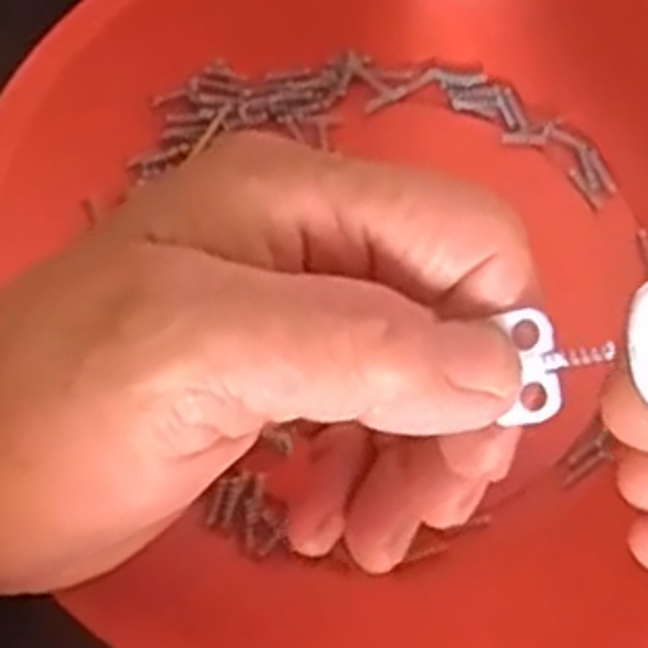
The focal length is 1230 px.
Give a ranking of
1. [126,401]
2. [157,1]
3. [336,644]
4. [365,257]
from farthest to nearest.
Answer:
[157,1]
[336,644]
[365,257]
[126,401]

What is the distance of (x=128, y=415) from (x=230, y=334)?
1.8 cm

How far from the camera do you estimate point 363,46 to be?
0.317m

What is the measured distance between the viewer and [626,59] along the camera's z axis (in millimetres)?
306

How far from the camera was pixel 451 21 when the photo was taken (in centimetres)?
31.5

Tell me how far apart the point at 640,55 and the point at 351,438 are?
130 mm

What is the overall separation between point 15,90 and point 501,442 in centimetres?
15.5

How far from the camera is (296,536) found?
234mm

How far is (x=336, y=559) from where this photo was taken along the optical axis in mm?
276

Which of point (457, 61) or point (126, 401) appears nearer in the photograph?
point (126, 401)

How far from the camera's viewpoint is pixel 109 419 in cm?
17.4

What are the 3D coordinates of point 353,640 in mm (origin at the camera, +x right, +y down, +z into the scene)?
(6, 67, 257)

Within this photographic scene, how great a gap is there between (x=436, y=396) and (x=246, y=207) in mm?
42

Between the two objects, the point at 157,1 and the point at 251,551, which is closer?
the point at 251,551

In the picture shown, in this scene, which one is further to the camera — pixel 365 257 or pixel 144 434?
pixel 365 257

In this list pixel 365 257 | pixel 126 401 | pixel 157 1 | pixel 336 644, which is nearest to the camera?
pixel 126 401

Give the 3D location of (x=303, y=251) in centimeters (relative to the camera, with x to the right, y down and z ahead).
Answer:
(-0.3, -1.2, 19.6)

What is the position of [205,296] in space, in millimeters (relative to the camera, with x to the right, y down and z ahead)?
(-17, -4, 178)

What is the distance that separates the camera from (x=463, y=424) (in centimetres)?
19.4

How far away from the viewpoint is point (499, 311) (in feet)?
0.663

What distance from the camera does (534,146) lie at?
1.009 ft

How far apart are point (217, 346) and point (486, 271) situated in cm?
5.0
